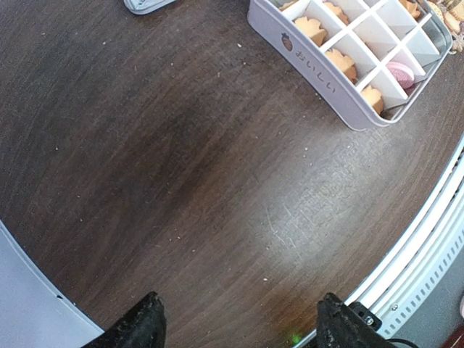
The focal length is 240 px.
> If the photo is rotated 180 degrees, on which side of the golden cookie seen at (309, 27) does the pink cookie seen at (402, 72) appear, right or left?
Left
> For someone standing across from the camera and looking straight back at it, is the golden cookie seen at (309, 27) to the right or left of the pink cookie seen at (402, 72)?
Right
